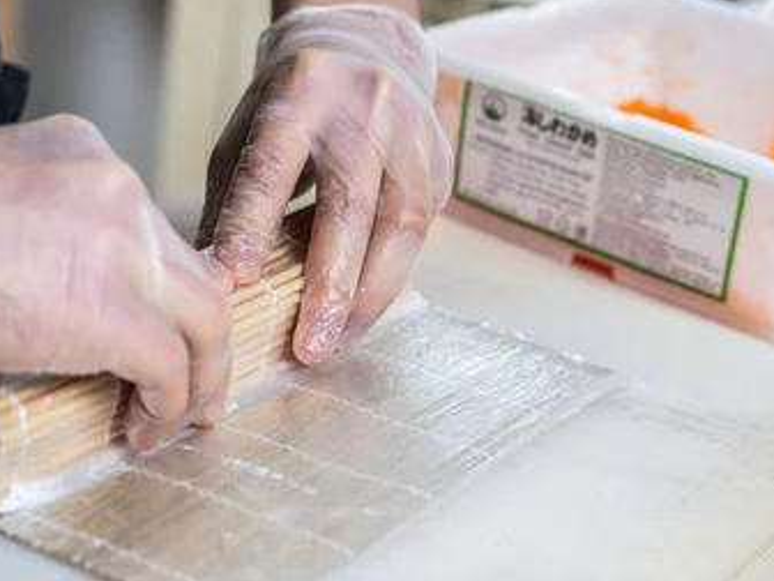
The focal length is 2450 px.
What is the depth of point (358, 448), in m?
0.866
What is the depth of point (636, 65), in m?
1.135
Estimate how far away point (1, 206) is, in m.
0.789
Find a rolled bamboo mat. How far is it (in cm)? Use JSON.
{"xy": [247, 464], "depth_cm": 85.0}
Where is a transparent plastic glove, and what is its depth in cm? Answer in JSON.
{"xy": [33, 273], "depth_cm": 78.8}
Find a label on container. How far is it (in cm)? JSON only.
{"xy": [600, 190], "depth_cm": 102.5}
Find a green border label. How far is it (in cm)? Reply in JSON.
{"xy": [586, 245], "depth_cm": 104.3}
